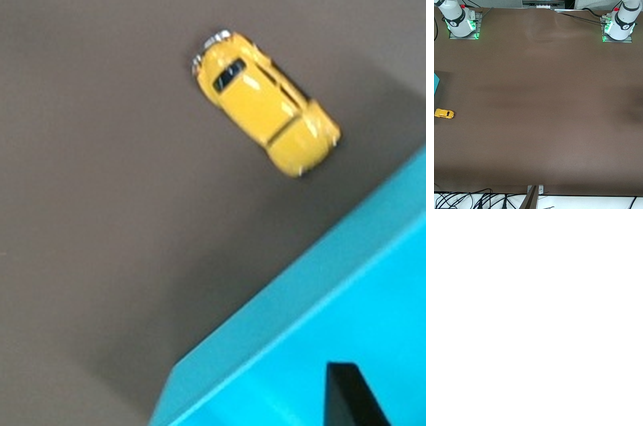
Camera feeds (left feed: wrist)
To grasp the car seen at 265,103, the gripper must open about 4 cm.
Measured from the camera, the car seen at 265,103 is 40 cm away.
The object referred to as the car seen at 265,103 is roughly 11 cm long.
